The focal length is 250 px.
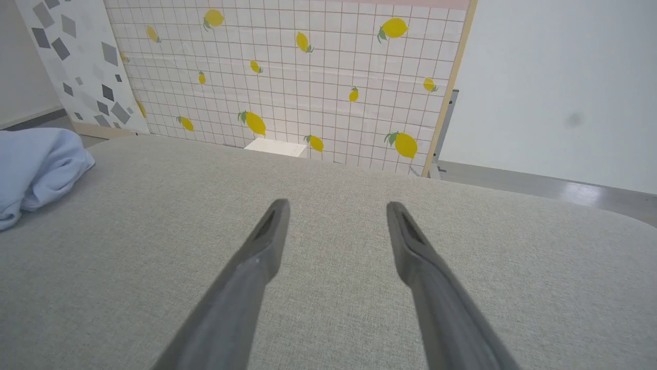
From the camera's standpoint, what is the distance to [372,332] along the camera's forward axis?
0.690ft

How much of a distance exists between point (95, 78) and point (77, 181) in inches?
42.53

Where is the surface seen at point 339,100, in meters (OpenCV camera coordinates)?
(0.035, -0.290, 0.886)

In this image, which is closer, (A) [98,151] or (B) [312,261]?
(B) [312,261]

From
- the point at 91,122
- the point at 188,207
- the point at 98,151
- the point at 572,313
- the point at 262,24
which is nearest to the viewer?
the point at 572,313

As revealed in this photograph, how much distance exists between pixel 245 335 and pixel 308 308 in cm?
17.5

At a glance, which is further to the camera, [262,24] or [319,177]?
[262,24]

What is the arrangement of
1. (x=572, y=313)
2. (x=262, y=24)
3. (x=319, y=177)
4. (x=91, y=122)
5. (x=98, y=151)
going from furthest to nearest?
1. (x=91, y=122)
2. (x=262, y=24)
3. (x=98, y=151)
4. (x=319, y=177)
5. (x=572, y=313)

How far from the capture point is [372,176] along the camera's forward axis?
0.428m

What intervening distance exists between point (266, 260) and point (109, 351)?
0.216 meters

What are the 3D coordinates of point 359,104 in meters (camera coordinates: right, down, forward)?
(0.105, -0.274, 0.873)

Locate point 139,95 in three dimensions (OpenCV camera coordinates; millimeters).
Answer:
(-835, -387, 1094)

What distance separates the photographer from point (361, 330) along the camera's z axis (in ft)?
0.694

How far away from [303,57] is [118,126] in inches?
41.36

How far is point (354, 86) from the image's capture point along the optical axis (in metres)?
0.847

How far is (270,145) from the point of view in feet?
3.304

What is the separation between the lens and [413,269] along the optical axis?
80mm

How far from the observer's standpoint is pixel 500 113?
0.929 metres

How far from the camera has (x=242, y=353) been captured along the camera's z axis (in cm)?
6.3

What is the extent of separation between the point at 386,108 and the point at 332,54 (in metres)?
0.247

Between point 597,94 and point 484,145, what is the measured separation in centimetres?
37.2

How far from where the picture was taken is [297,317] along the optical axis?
0.718ft

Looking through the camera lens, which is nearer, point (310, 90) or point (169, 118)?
point (310, 90)
